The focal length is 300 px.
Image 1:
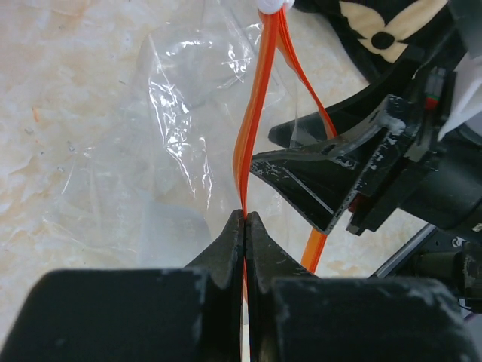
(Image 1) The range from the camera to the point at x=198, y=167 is 34.2 cm.
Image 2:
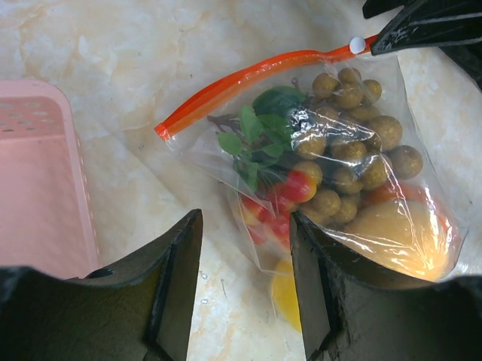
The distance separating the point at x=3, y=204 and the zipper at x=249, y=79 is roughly 21.8 cm.
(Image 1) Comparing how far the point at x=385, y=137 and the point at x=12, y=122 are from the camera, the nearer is the point at x=385, y=137.
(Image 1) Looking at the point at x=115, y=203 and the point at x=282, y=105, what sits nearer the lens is the point at x=115, y=203.
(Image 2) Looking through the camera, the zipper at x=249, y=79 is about 20.8 cm away.
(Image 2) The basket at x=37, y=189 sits 24.2 cm from the camera.
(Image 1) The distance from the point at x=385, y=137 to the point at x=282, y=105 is 27.5 cm.
